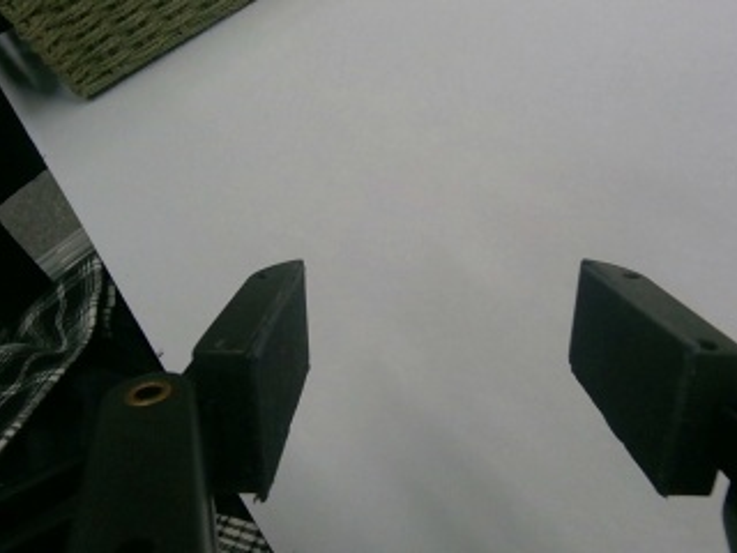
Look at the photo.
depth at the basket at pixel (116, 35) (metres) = 0.352
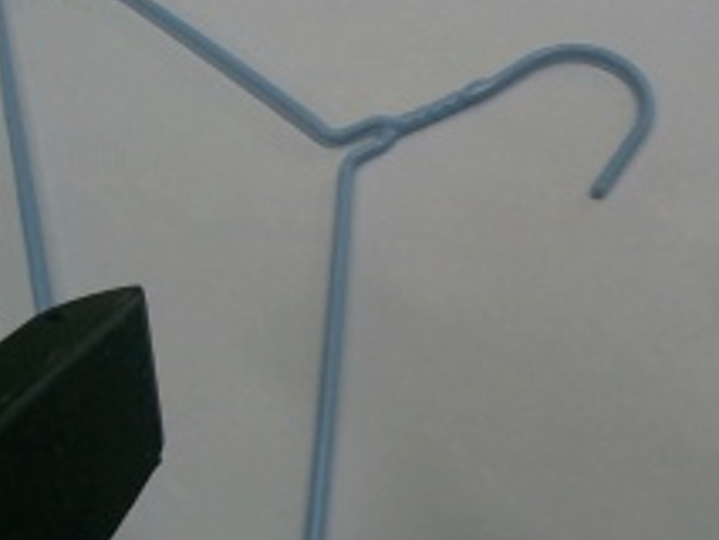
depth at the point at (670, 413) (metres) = 0.179
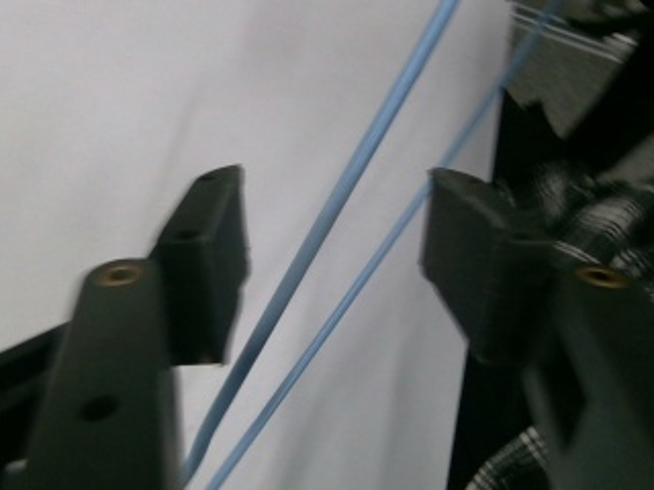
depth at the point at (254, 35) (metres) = 0.283
